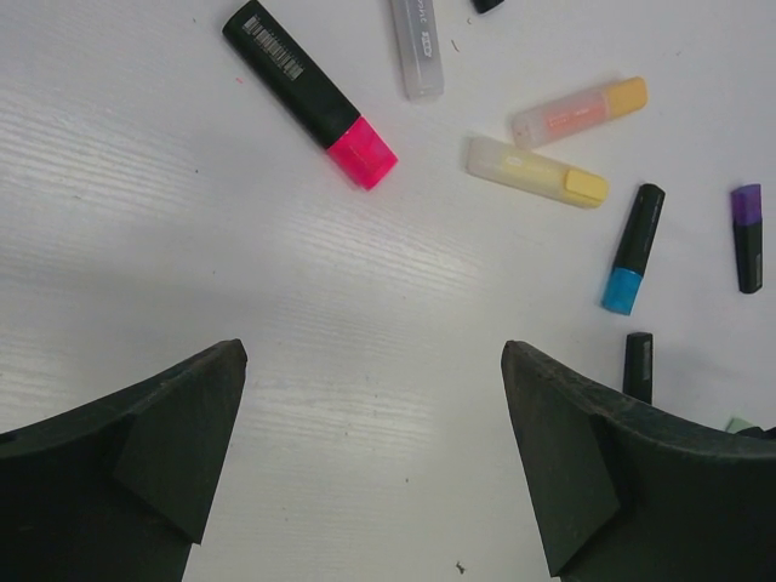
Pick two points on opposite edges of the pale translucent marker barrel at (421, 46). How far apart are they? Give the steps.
Physical span: about 2.2 cm
Edge pixels: (399, 50), (438, 44)
Apparent span = sqrt((438 - 399)^2 + (50 - 44)^2) = 39 px
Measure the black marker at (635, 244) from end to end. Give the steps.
Physical span: about 10.4 cm
Edge pixels: (616, 312), (653, 186)
Apparent span = sqrt((653 - 616)^2 + (312 - 186)^2) = 131 px
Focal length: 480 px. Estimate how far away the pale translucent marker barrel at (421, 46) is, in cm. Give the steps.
Distance from the camera = focal length * physical span / apparent span = 480 * 2.2 / 39 = 27.1 cm
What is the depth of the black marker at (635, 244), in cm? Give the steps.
Distance from the camera = focal length * physical span / apparent span = 480 * 10.4 / 131 = 38.1 cm
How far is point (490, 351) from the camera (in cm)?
32.9
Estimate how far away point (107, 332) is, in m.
0.221
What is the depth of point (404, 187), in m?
0.282
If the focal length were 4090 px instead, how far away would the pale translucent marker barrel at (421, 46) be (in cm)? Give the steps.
Distance from the camera = focal length * physical span / apparent span = 4090 * 2.2 / 39 = 230.7 cm
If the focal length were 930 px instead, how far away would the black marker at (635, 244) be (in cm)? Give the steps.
Distance from the camera = focal length * physical span / apparent span = 930 * 10.4 / 131 = 73.8 cm
